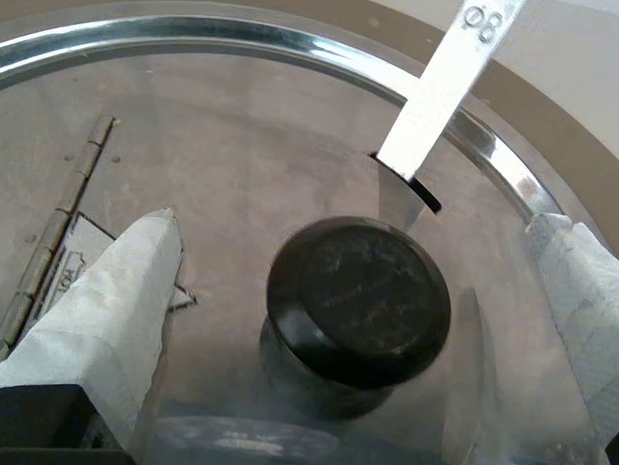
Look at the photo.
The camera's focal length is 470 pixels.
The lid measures 1.7 inches across.
